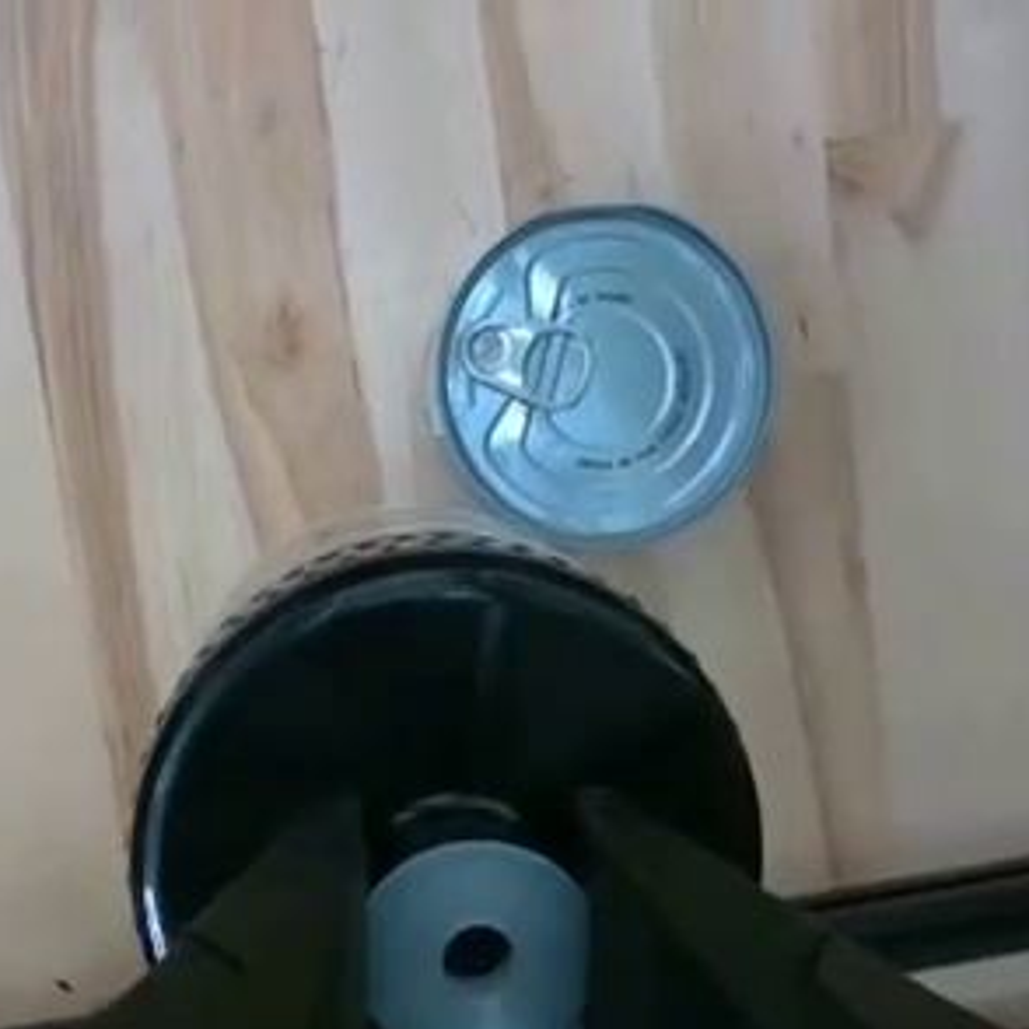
Q1. I'm about to grab the tin can at 603,376. How wide is it?
A1. roughly 84 millimeters

Q2. How much is the distance from the black lid at 446,680 to the tin can at 603,376?
A2. roughly 189 millimeters

Q3. Estimate the distance between the camera and the small grey round knob at 463,995.
A3. roughly 94 millimeters

